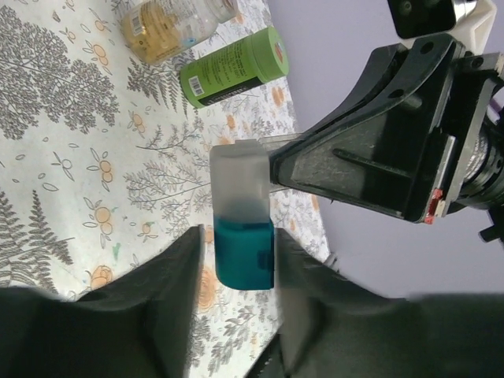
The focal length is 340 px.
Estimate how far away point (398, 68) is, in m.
0.198
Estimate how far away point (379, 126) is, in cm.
18.1
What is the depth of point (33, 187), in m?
0.197
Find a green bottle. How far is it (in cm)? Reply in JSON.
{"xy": [235, 68], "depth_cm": 33.4}
